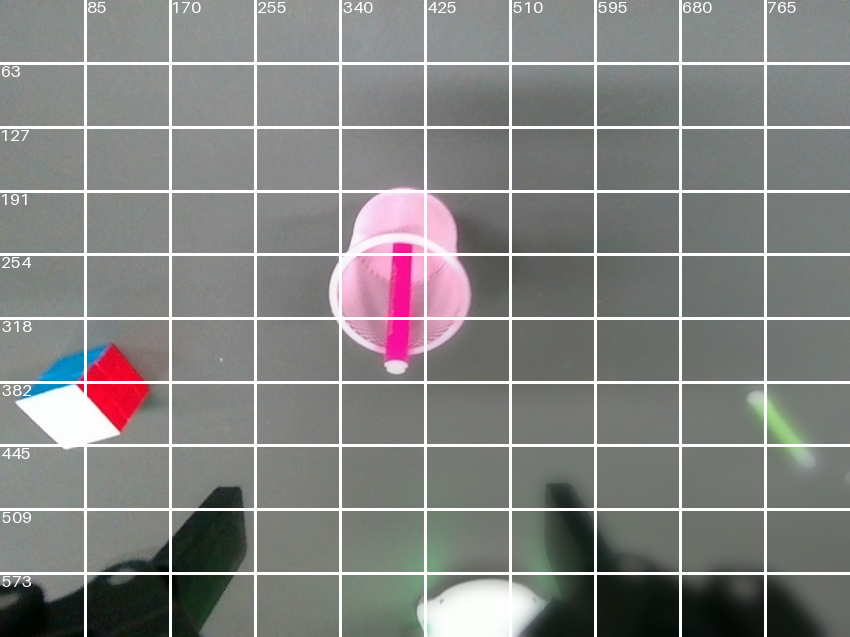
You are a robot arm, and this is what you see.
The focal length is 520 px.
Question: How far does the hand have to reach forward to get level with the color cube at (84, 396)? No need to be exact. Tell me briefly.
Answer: Still 26 centimetres.

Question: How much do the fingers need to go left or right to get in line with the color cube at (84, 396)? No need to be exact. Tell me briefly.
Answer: For the color cube at (84, 396): 28 centimetres left.

